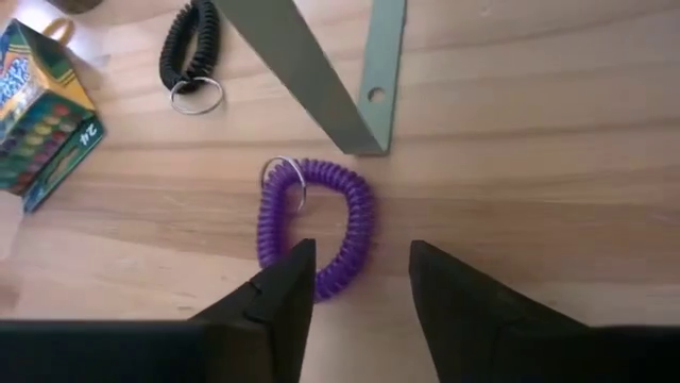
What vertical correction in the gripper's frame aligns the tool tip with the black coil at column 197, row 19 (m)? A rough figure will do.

up 0.08 metres

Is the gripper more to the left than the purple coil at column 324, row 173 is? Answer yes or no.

no

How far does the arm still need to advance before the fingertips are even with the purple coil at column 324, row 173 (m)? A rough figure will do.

0.03 metres

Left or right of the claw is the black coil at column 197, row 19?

left

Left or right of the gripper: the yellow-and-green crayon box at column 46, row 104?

left

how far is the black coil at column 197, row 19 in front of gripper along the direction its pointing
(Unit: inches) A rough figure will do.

5 inches

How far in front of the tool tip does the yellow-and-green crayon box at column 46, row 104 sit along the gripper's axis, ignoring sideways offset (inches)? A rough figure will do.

4 inches

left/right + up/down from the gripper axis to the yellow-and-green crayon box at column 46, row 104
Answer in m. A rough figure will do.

left 0.17 metres and up 0.04 metres

